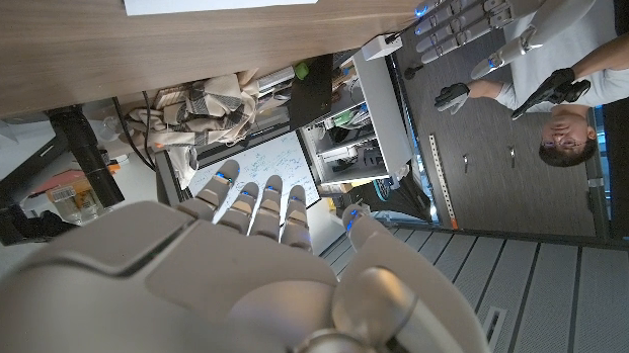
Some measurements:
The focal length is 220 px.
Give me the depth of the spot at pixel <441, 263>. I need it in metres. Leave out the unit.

1.94

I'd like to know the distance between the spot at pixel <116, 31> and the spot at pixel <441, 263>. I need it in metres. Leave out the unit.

2.30

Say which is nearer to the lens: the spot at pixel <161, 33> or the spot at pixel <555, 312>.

spot at pixel <161, 33>

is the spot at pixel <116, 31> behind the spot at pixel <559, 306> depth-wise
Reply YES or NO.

NO.

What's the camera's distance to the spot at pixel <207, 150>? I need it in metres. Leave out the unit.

1.80

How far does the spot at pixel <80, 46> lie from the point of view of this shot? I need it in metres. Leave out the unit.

0.25

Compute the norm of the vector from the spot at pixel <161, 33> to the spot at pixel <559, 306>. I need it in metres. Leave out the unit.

2.23

